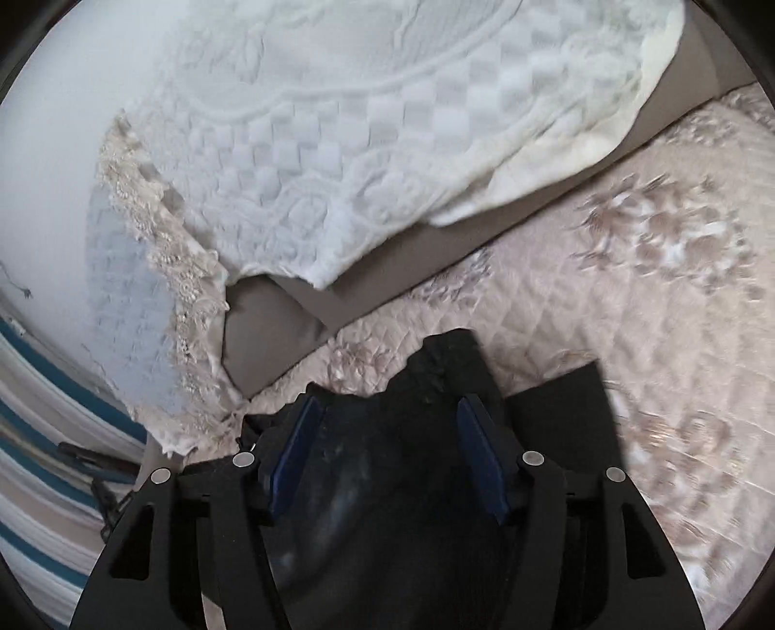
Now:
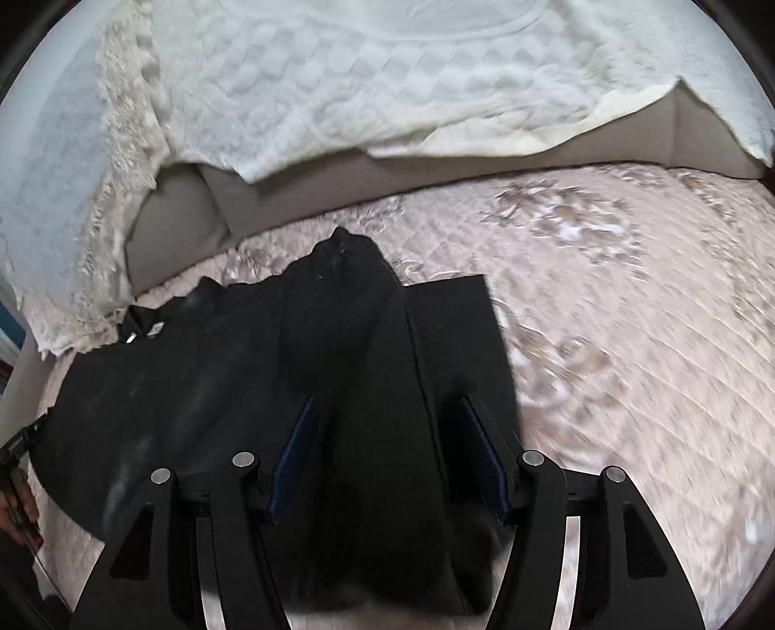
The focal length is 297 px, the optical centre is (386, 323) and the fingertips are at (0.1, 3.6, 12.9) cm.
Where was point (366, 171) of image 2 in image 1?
[438, 240]
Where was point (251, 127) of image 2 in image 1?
[297, 230]
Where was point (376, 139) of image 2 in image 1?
[435, 207]
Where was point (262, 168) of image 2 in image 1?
[327, 273]
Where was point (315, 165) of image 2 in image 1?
[383, 250]
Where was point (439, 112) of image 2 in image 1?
[488, 151]
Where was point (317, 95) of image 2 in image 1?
[347, 181]
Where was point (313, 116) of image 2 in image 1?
[354, 206]
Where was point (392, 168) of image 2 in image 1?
[464, 228]
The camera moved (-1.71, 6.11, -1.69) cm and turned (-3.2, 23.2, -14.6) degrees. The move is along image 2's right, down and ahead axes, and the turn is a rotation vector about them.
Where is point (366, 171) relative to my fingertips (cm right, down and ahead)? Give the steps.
Same point in image 1: (438, 240)
Lens distortion: too large to triangulate
Estimated depth ≈ 24.7 cm
Right of the camera ≈ -1.8 cm
Down from the camera ≈ -13.9 cm
From the fingertips = (right, down, depth) − fingertips = (-1.8, -13.9, 24.7) − (0.1, 3.6, 12.9) = (-1.9, -17.5, 11.8) cm
Between the fingers? no
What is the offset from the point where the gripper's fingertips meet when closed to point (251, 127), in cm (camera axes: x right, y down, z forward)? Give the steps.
Same point in image 1: (297, 230)
Lens distortion: too large to triangulate
Estimated depth ≈ 21.3 cm
Right of the camera ≈ -12.7 cm
Down from the camera ≈ -18.4 cm
From the fingertips = (right, down, depth) − fingertips = (-12.7, -18.4, 21.3) − (0.1, 3.6, 12.9) = (-12.8, -22.0, 8.4) cm
Between the fingers? no
